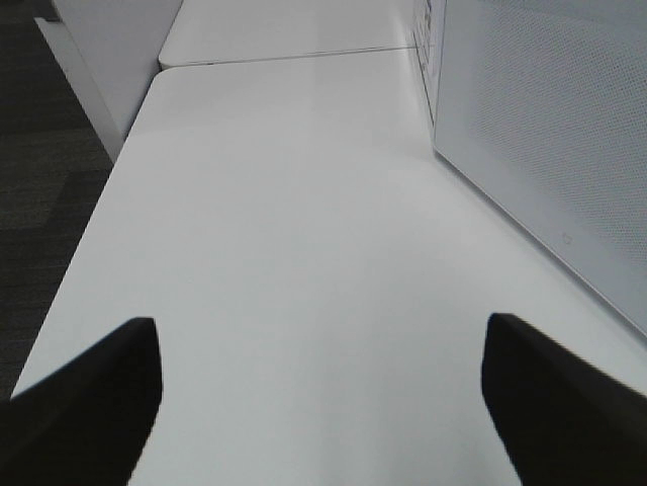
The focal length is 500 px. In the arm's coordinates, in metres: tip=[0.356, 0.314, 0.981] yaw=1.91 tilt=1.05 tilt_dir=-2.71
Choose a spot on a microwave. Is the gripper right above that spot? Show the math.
Microwave: pixel (536, 83)
Spot straight below the gripper: below the image
Error right in the image ≈ 0.139 m
Error up in the image ≈ 0.253 m
Image right, in the arm's axes = (cos(yaw), sin(yaw)) = (cos(1.91), sin(1.91)) = (-0.333, 0.943)
Image up, in the arm's axes = (-sin(yaw), cos(yaw)) = (-0.943, -0.333)
Move = error right × image right + error up × image up = 0.139 × (-0.333, 0.943) + 0.253 × (-0.943, -0.333) = (-0.285, 0.047) m
Goal = tip + move = (0.356, 0.314) + (-0.285, 0.047) = (0.071, 0.361) m
Length of the move = √((-0.285)² + 0.047²) = 0.289 m
Lined up (within 0.02 m)? 0.289 ≥ 0.02, so no
